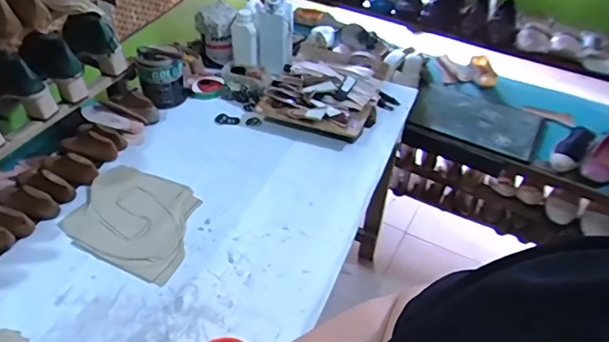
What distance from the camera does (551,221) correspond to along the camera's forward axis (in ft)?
5.268

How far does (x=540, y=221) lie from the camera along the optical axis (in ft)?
5.356

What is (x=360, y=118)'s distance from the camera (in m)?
1.186

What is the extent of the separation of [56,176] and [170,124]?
299 mm

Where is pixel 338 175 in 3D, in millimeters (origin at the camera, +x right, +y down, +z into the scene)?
(78, 10, 1116)

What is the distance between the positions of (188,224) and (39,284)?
0.906 ft

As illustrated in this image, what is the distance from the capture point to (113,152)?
3.570 ft

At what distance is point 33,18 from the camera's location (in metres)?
0.886

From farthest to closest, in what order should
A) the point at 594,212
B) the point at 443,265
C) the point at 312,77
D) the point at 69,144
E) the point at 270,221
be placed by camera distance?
the point at 443,265 > the point at 594,212 > the point at 312,77 > the point at 69,144 > the point at 270,221

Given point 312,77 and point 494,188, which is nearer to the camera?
point 312,77

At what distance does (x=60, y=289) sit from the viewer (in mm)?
845

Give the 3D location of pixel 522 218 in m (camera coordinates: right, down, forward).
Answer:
(0.729, 0.158, 1.654)

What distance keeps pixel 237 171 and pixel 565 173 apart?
915 mm

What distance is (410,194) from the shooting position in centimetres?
186.8

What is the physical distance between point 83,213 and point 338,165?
547 mm

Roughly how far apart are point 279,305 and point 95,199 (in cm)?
44.4

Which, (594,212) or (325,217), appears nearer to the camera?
(325,217)

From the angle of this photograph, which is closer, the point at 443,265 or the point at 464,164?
the point at 464,164

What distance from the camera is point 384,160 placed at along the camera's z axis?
3.894 feet

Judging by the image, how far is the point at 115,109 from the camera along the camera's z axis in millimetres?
1175

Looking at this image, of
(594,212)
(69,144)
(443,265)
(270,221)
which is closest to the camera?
(270,221)

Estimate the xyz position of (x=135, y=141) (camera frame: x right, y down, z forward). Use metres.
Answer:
(-0.395, -0.069, 1.152)

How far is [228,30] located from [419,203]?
1.002 m
